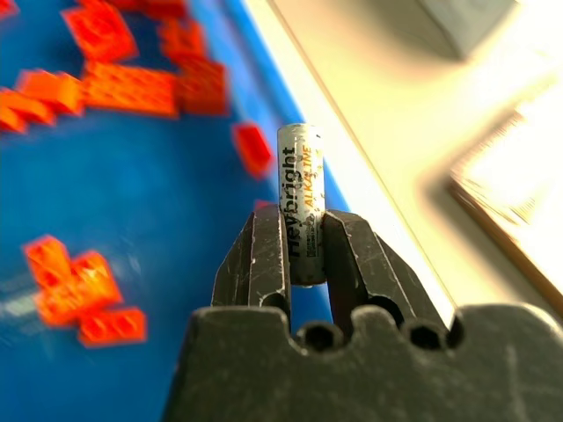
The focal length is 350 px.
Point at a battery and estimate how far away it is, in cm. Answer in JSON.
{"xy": [300, 141], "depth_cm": 11.0}
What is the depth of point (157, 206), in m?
0.206
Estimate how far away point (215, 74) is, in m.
0.223
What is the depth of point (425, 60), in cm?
29.3
